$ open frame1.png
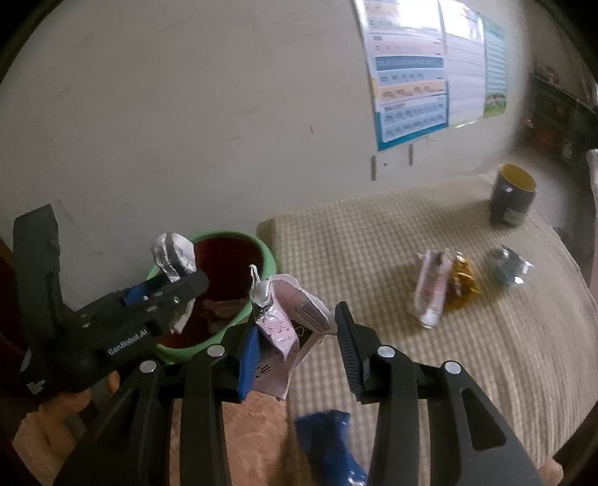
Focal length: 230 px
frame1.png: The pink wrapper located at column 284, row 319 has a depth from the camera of 0.11 m.
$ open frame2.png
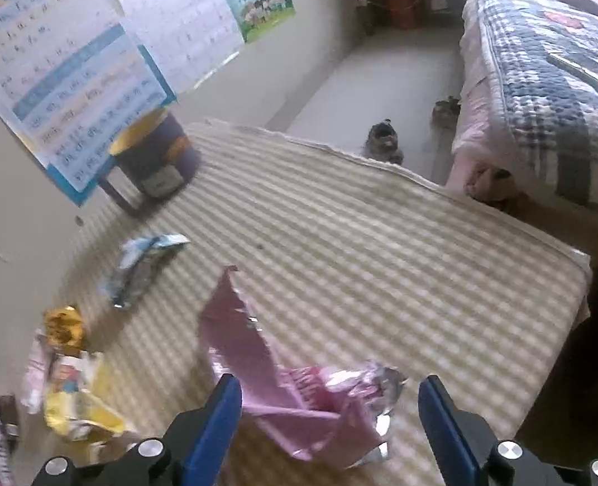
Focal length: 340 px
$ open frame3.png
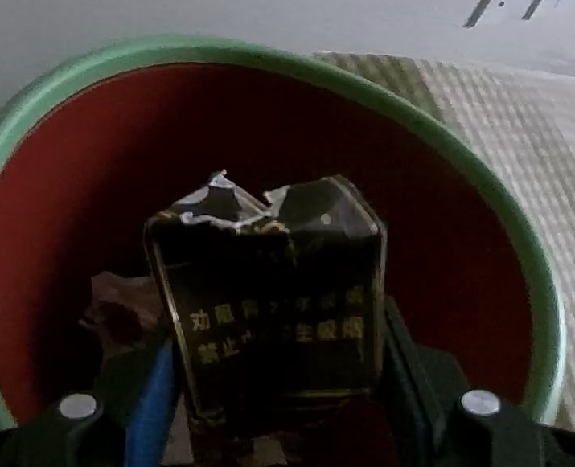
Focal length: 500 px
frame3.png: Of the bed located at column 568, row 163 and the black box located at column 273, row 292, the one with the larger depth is the bed.
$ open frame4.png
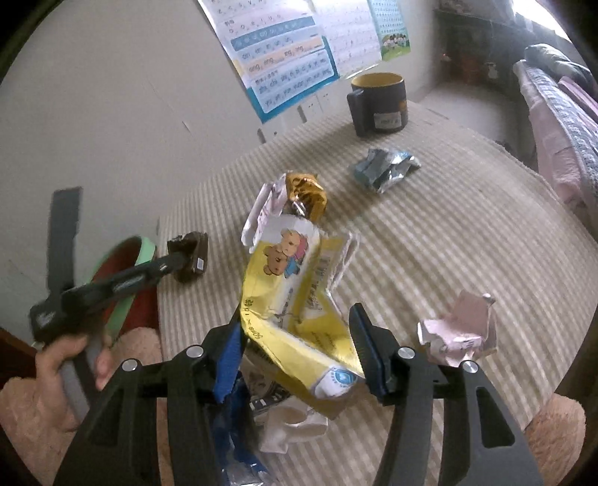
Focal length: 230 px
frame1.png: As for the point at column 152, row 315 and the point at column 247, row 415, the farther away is the point at column 247, row 415.
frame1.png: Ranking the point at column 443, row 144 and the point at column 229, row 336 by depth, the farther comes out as the point at column 443, row 144.
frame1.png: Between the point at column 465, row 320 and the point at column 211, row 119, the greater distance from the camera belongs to the point at column 211, row 119.
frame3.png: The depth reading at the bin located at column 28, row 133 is 0.17 m.
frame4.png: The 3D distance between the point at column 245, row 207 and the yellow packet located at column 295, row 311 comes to 0.22 m.
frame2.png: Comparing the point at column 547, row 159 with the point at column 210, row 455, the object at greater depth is the point at column 547, row 159.
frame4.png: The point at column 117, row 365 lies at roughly 0.18 m from the camera.
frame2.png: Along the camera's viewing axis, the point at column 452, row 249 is 0.21 m out.
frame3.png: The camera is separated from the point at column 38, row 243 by 0.22 m.
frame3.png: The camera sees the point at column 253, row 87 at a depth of 0.25 m.
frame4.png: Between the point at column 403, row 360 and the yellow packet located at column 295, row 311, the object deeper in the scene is the yellow packet located at column 295, row 311.
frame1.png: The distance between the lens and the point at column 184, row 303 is 0.15 m.
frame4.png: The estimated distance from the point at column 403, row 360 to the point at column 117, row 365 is 0.29 m.
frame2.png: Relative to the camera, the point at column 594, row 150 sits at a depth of 0.18 m.
